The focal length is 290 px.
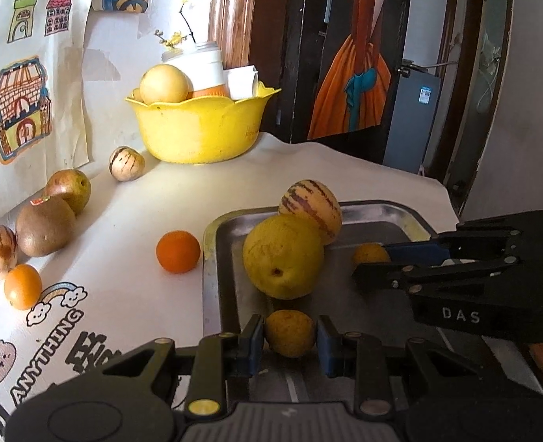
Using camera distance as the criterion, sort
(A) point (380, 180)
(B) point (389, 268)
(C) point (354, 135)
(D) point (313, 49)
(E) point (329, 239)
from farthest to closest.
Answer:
(C) point (354, 135) → (D) point (313, 49) → (A) point (380, 180) → (E) point (329, 239) → (B) point (389, 268)

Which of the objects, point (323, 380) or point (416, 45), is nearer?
point (323, 380)

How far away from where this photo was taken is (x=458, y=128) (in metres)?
1.837

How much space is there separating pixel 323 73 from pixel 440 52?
1737 millimetres

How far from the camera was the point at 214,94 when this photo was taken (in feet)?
1.153

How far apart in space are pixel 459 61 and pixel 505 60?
2.692 ft

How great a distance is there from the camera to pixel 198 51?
1.035 feet

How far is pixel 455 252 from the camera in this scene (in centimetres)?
18.2

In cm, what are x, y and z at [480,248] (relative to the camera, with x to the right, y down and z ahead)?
(14.4, 1.5, 16.4)

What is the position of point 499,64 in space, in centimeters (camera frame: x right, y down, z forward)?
(115.0, -86.4, 100.4)

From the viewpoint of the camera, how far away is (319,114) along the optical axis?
0.818 metres

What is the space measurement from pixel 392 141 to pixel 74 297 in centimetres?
178.9

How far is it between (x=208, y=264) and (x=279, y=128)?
0.590 m

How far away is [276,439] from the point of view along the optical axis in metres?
0.046

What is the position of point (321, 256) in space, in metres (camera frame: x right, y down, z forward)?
(0.032, 0.022, 0.183)

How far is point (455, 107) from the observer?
5.877 ft

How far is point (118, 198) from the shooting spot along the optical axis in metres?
0.309

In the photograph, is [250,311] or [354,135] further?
[354,135]

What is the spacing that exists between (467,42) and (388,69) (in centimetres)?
126.2

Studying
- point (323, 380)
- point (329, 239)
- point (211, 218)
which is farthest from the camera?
point (211, 218)

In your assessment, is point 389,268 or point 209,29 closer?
point 389,268

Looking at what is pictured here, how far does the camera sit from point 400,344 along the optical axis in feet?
0.538

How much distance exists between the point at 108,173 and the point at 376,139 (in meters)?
1.170
